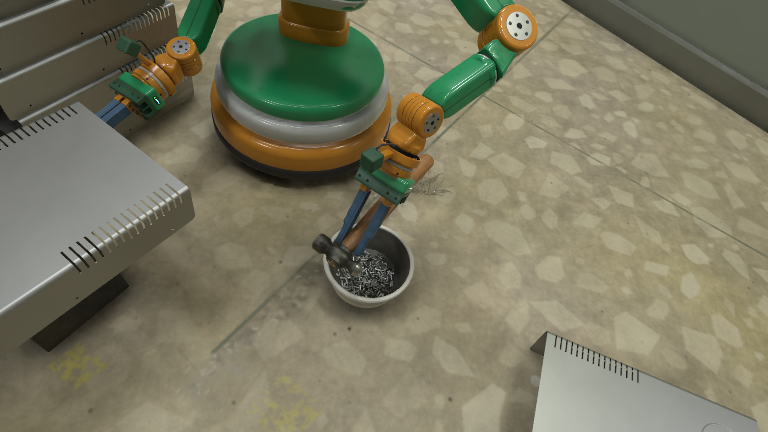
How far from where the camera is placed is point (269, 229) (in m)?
0.899

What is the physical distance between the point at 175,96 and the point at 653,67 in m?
1.568

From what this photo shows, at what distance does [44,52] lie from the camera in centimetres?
74.5

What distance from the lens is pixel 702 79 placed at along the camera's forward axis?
1487mm

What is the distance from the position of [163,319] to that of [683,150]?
1430mm

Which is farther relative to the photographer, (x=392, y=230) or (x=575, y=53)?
(x=575, y=53)

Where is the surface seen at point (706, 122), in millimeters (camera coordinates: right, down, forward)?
(1038, -301, 1391)

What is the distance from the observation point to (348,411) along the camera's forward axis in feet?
2.352

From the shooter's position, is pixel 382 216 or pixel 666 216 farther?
pixel 666 216

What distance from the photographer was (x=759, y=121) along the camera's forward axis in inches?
55.69

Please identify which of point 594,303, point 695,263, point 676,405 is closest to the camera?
point 676,405

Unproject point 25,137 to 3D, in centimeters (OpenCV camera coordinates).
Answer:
(-51.1, -11.2, 61.7)

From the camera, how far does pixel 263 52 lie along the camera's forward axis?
3.016 ft

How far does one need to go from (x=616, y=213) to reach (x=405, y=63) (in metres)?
0.731

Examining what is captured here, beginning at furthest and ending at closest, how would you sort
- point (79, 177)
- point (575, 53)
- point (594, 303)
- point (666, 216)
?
point (575, 53), point (666, 216), point (594, 303), point (79, 177)

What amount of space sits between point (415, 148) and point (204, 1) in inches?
20.68

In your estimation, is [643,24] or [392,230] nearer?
[392,230]

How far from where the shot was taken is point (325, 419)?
0.704 metres

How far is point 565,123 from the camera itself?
127.1 centimetres

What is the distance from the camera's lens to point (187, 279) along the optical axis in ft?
2.648

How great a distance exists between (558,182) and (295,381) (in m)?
0.804

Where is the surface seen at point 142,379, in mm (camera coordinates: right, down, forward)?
(-389, 263, 696)

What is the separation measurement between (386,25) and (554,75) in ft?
1.886
